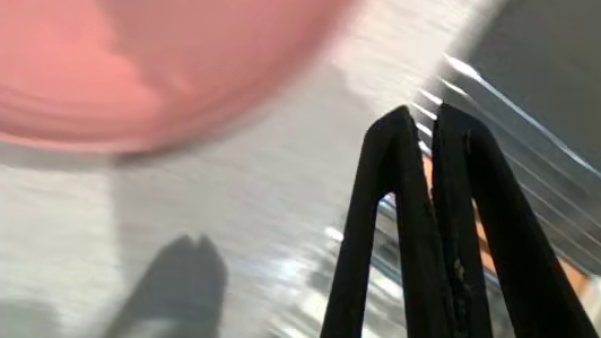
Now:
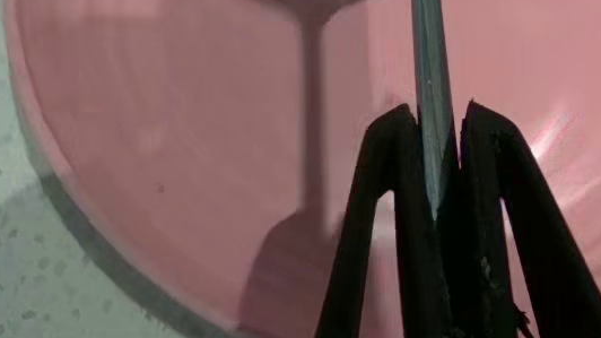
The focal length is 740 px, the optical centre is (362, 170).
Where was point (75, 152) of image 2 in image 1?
out of view
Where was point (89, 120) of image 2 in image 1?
out of view
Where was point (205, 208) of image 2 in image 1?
out of view
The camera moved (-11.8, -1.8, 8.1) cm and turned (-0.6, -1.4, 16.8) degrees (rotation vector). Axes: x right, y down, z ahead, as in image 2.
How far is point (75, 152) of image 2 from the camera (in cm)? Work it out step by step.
Match in image 1: out of view, so can't triangulate
Estimated depth ~ 16.3 cm
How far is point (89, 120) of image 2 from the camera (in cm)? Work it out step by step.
Match in image 1: out of view, so can't triangulate
Estimated depth ~ 16.7 cm
